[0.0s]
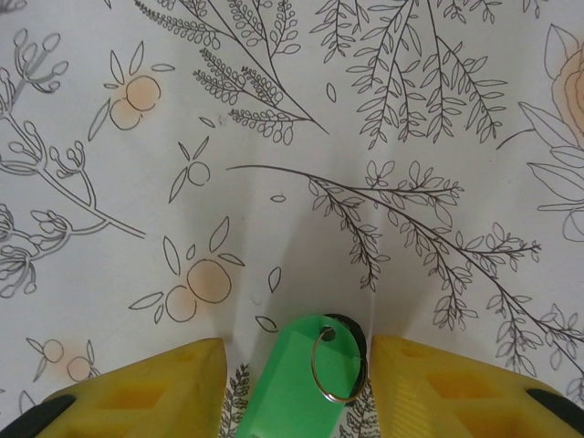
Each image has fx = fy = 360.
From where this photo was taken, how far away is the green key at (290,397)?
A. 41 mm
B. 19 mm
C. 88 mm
C. 88 mm
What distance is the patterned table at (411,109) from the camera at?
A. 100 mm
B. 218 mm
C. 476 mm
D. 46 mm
A. 100 mm
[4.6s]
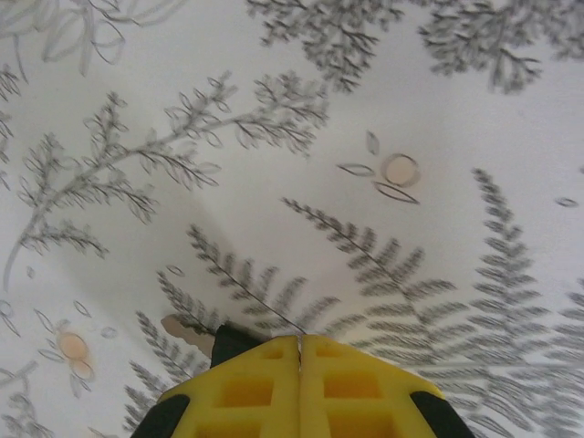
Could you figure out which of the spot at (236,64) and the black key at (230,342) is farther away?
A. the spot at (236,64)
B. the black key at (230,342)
B. the black key at (230,342)
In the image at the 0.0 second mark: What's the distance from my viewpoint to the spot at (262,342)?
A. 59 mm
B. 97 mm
B. 97 mm
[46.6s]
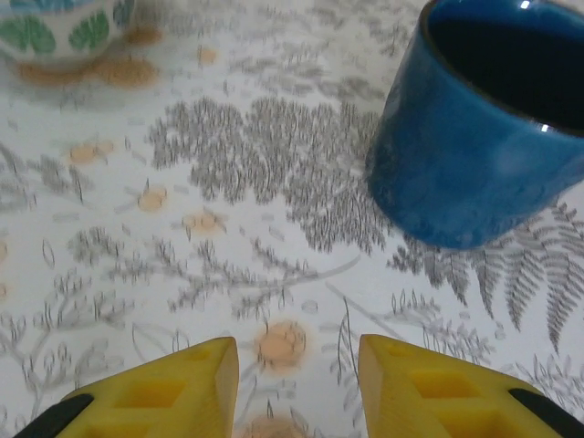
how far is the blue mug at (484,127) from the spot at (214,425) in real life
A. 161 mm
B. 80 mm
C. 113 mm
C. 113 mm
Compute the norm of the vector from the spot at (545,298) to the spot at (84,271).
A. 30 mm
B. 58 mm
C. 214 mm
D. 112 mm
C. 214 mm
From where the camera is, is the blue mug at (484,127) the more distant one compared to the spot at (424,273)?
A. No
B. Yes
A. No
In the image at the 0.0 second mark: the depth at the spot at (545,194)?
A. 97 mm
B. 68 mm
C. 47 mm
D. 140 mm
A. 97 mm
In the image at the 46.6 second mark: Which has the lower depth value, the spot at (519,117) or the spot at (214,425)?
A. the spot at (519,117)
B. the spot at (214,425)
B. the spot at (214,425)
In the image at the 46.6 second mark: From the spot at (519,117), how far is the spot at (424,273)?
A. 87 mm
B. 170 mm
A. 87 mm
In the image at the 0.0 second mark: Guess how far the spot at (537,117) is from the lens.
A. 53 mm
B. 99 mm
B. 99 mm
